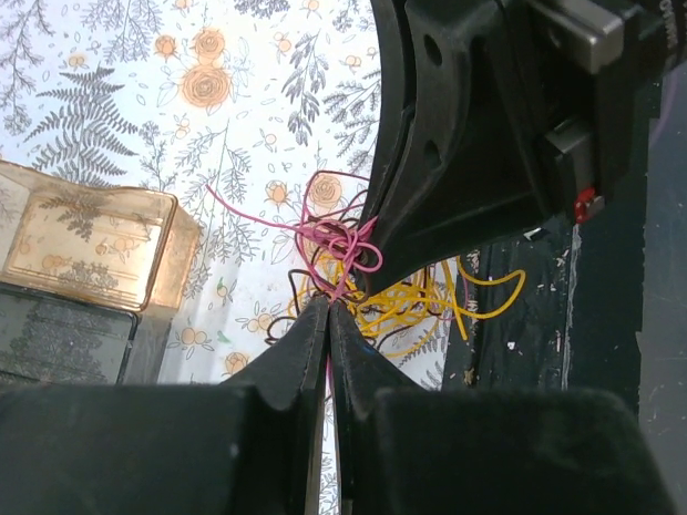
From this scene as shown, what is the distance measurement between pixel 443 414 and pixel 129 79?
0.428 metres

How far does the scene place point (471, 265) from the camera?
347mm

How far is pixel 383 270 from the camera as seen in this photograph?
0.175 m

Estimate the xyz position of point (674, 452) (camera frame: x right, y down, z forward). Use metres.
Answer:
(0.239, 0.141, 0.316)

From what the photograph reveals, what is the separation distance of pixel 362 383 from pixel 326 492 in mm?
275

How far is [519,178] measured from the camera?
0.475 ft

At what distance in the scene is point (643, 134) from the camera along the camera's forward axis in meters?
0.362

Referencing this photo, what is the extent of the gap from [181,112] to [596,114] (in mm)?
339

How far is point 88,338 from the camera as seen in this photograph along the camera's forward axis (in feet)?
1.087

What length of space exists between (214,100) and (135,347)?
217 millimetres

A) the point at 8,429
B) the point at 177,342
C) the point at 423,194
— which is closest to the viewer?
the point at 8,429

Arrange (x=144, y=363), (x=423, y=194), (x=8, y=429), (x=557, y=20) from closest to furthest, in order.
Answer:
(x=8, y=429) < (x=557, y=20) < (x=423, y=194) < (x=144, y=363)

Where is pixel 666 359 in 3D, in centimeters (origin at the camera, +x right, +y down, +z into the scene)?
(24.2, 7.6, 32.8)

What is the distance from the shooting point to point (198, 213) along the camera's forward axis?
35.1cm

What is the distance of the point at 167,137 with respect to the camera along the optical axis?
364 millimetres

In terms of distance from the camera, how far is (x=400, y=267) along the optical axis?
0.177m

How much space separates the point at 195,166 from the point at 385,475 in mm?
361

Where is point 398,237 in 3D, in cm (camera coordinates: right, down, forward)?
(2.0, -0.7, 16.1)

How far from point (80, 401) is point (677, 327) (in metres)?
0.408

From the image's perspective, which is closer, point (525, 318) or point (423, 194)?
point (423, 194)

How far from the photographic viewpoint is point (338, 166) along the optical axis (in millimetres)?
358

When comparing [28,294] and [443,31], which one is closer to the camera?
[443,31]

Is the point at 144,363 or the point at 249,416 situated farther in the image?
the point at 144,363
